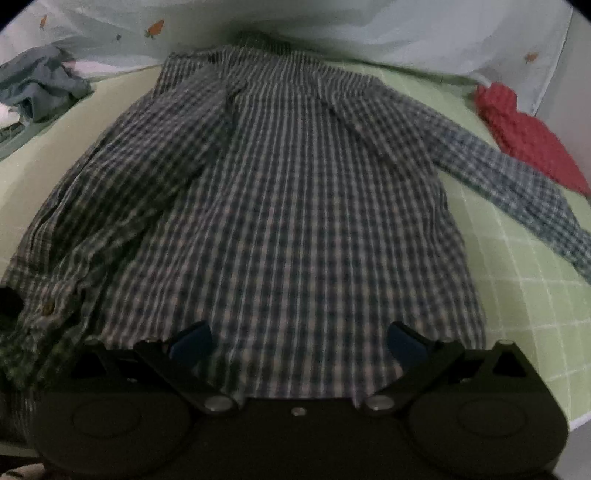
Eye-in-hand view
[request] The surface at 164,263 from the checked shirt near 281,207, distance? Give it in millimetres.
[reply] 97
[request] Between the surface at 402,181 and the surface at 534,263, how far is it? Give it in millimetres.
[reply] 165
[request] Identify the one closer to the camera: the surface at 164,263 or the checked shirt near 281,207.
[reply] surface at 164,263
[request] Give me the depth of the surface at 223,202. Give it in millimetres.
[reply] 204
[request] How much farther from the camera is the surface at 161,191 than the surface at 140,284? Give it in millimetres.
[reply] 37
